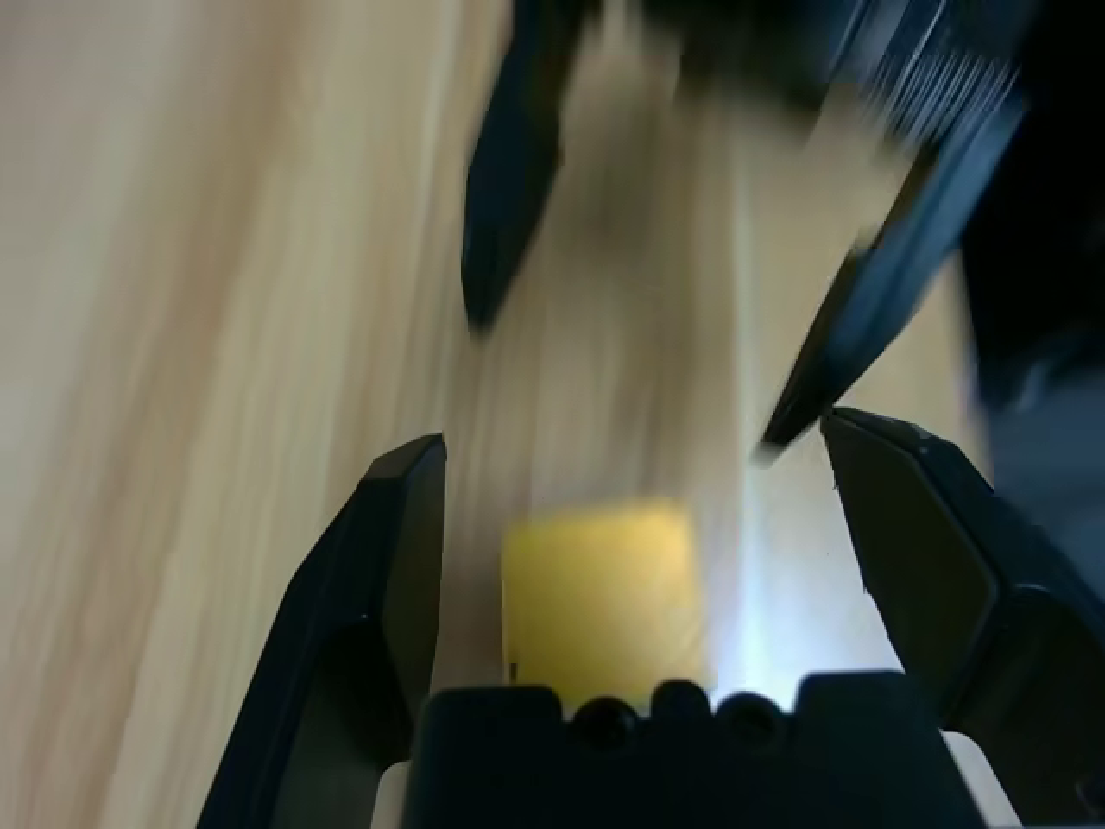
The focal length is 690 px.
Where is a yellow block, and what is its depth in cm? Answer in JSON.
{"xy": [601, 598], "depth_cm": 17.0}
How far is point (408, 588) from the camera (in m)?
0.093
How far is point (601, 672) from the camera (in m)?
0.165
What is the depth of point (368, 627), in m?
0.078
